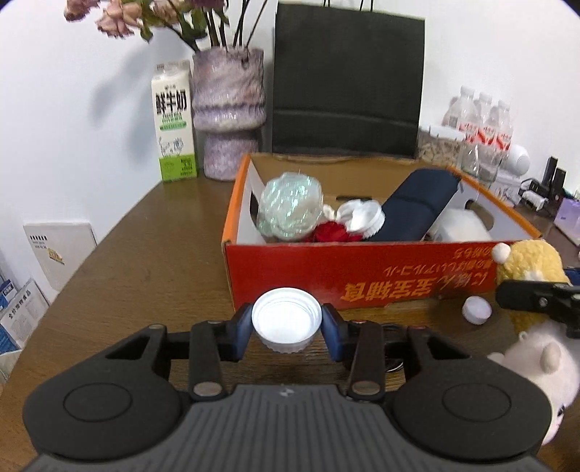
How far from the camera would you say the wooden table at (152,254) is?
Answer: about 29.3 cm
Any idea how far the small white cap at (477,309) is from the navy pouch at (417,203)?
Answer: about 12.6 cm
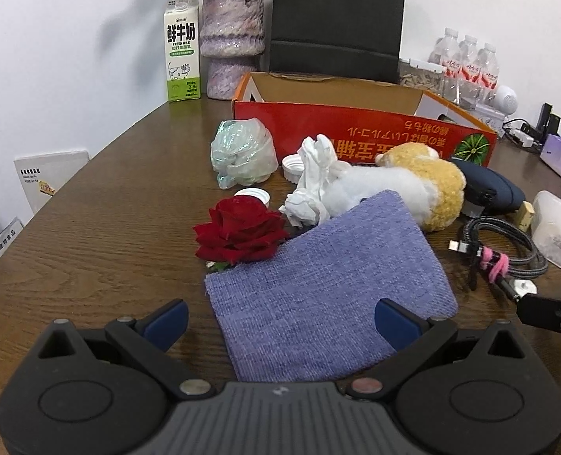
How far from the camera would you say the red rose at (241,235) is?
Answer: about 17.9 cm
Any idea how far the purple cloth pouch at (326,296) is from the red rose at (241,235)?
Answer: about 6.3 cm
